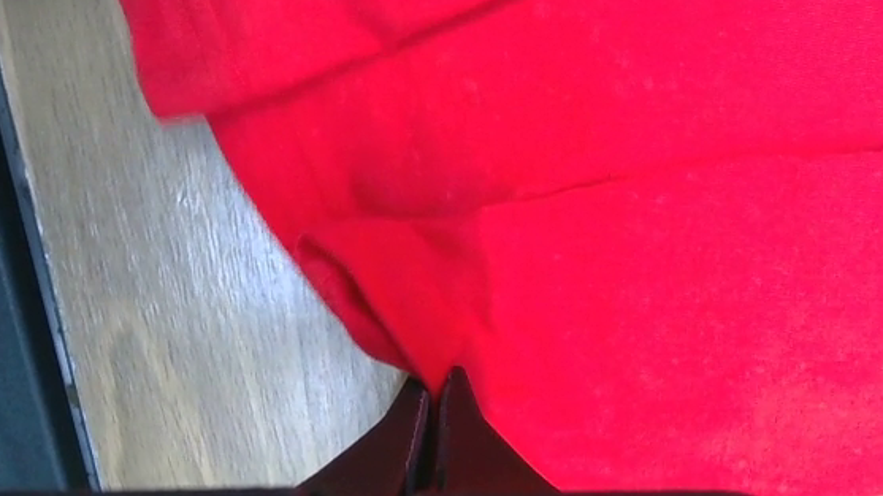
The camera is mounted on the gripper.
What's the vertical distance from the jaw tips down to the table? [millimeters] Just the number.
28
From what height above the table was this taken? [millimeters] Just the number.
163
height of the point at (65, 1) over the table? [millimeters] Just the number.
0
